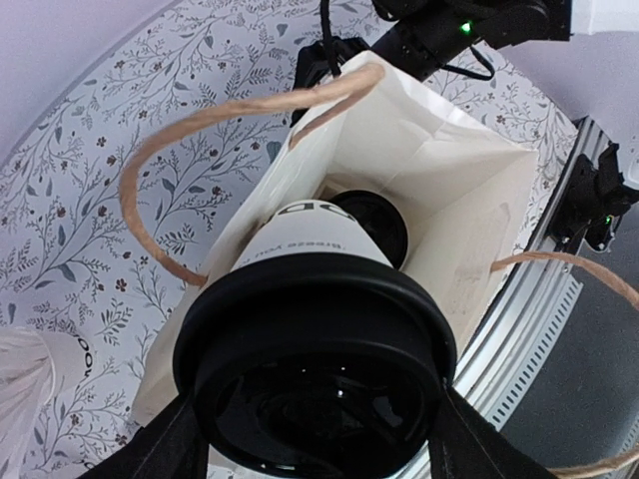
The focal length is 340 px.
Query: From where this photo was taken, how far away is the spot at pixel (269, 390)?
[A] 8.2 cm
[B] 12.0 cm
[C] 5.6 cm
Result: A
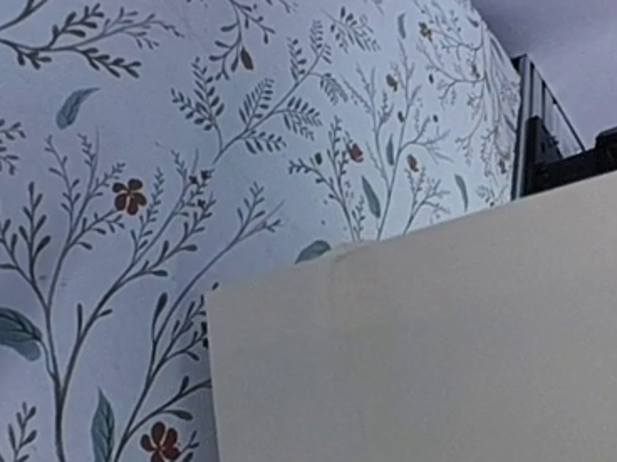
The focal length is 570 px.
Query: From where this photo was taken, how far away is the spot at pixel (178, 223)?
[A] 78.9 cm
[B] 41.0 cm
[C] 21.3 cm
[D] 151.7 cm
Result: C
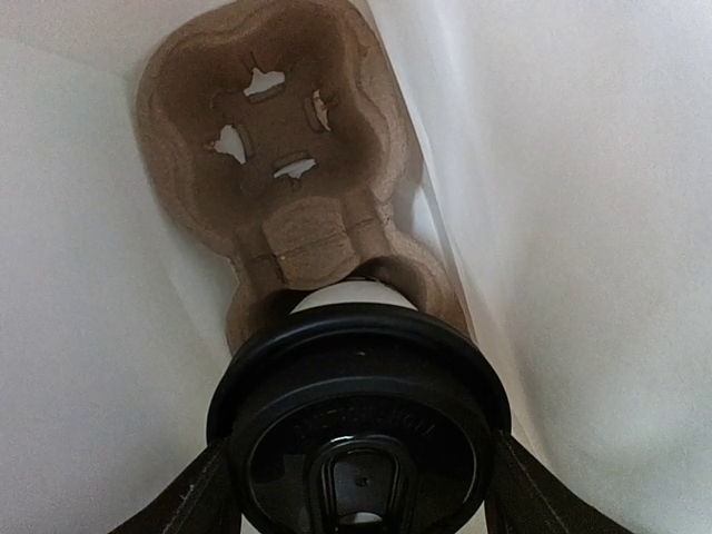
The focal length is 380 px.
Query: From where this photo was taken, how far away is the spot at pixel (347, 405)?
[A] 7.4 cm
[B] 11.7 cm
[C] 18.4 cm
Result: A
